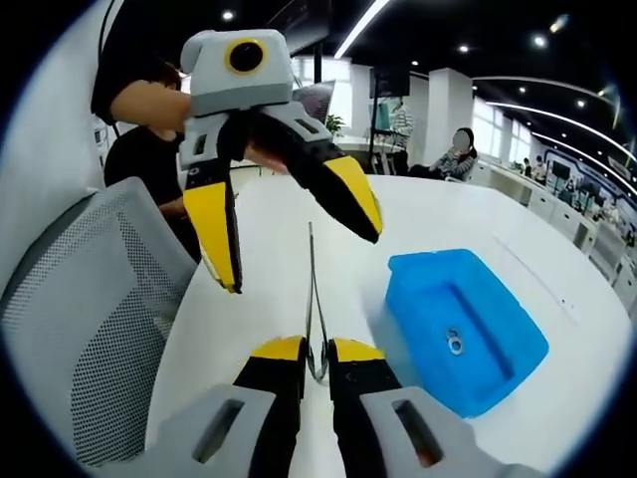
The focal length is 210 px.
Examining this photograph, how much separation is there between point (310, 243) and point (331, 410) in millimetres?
224

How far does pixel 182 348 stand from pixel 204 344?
0.025m

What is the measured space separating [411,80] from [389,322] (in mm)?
5190

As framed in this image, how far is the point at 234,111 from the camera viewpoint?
122 millimetres

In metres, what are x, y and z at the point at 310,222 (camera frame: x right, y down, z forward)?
(-0.017, -0.036, 0.364)

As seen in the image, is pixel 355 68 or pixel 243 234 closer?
pixel 243 234

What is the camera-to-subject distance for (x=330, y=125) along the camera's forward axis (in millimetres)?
2861

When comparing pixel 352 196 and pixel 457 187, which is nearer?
pixel 352 196

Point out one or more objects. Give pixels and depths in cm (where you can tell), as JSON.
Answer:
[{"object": "metal tweezers", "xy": [312, 290]}, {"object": "mesh chair", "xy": [89, 319]}, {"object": "container", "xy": [468, 329], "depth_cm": 17.2}]

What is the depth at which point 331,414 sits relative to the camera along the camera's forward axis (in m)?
0.117

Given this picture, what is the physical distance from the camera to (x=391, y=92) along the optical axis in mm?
1406

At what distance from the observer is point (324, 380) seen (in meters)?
0.144

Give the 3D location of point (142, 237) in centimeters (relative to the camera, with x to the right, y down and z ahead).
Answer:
(-22.3, -0.7, 19.7)

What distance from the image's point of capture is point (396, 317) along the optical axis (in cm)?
19.0

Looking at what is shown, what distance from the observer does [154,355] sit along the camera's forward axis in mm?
161

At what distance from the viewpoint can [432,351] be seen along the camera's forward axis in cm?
12.8

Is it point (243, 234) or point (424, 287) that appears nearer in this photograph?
point (424, 287)
